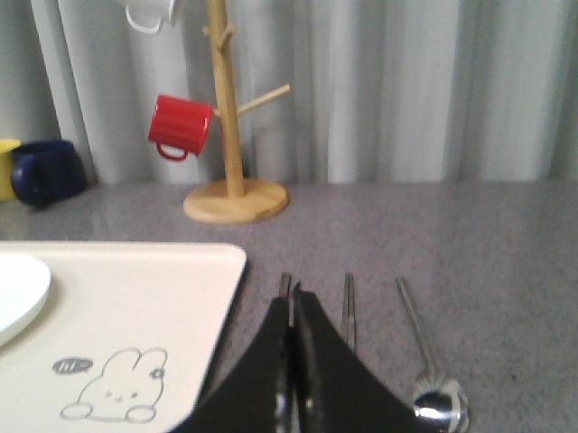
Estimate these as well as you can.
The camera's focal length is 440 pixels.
Compared with the spoon at (440, 400), is the tray at (113, 358) on the right or the left in the picture?
=> left
Quick one: down or up in the image to get the gripper clear of the spoon at (440, 400)?
=> up
